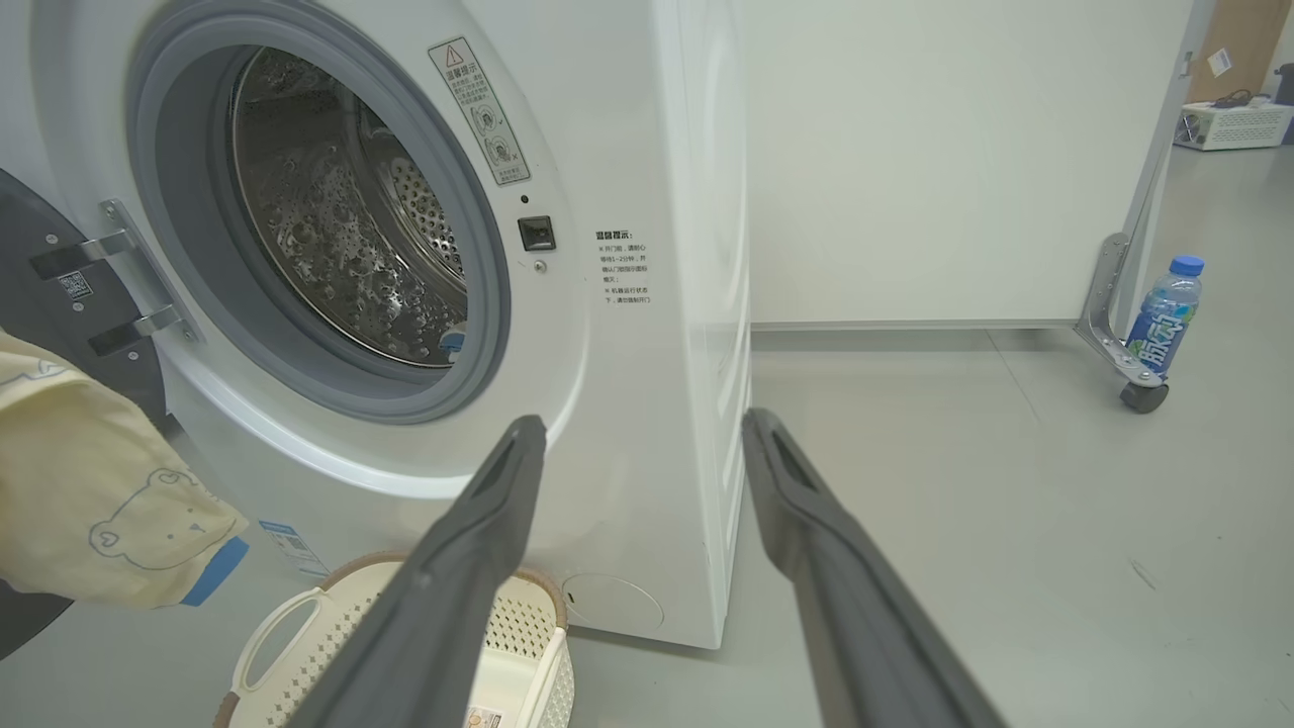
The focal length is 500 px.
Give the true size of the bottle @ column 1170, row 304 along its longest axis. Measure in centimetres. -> ~16.7 cm
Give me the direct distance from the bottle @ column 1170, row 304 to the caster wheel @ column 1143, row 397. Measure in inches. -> ~5.6 in
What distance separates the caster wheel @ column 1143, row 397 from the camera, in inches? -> ~27.7 in
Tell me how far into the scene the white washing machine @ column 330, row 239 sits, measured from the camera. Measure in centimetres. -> ~56.4 cm
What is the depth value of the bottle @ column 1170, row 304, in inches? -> ~27.3 in
